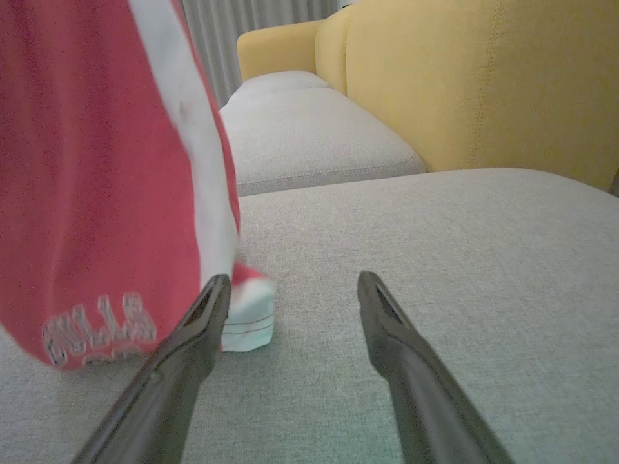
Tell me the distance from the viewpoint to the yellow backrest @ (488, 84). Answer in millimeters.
515 mm
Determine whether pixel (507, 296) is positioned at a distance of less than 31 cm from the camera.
yes
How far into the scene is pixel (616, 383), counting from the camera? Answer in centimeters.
16.0 cm
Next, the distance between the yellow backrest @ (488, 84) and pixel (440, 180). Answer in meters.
0.219 m
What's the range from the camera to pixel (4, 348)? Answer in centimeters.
20.2 cm
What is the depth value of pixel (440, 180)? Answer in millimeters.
415 mm
